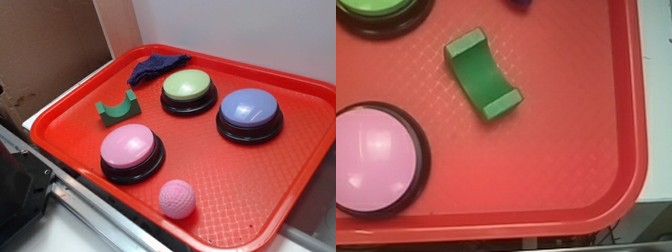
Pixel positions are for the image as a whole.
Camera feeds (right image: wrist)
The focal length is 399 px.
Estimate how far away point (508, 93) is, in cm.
28.2
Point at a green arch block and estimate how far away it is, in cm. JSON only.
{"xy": [482, 76], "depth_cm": 29.7}
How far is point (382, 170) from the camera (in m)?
0.28
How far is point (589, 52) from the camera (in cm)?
31.3
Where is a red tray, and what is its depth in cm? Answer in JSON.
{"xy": [579, 192], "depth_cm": 31.0}
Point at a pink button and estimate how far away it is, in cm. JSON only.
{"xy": [369, 158], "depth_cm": 27.5}
